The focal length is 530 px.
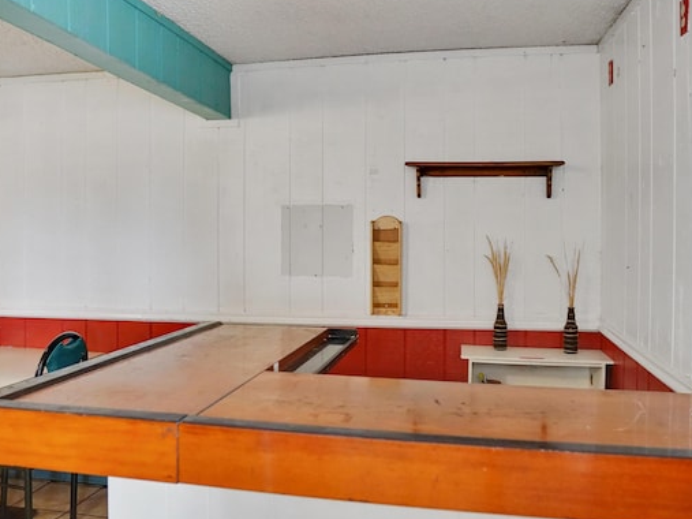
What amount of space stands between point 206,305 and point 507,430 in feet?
8.48

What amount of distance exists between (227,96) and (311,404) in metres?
2.49

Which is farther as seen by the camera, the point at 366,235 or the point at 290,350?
the point at 366,235

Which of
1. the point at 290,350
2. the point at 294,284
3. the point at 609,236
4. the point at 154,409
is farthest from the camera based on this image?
the point at 294,284

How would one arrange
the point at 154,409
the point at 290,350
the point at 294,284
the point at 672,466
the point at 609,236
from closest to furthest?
the point at 672,466
the point at 154,409
the point at 290,350
the point at 609,236
the point at 294,284

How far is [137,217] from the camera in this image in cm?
336

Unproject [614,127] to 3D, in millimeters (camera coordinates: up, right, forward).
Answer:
(632, 1291, 2512)

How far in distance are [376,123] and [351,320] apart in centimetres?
114

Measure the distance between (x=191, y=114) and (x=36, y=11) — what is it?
1.49m

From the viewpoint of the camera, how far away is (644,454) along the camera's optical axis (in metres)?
0.83

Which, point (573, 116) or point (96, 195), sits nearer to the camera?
point (573, 116)

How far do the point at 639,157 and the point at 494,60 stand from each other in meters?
1.10

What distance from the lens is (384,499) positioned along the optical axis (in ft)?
3.00

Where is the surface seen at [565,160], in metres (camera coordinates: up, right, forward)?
(0.54, 1.19, 2.85)

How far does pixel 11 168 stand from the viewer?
355cm

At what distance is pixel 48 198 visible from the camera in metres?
3.49

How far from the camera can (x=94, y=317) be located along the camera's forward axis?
3.42 m

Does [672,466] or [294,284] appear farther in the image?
[294,284]

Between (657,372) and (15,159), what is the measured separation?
12.6 feet

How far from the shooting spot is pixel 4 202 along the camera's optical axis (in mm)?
3555

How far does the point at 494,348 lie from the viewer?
2.80 metres

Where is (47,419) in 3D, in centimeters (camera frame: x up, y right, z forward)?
(-32, -59, 106)

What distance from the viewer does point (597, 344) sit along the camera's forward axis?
2.79 m
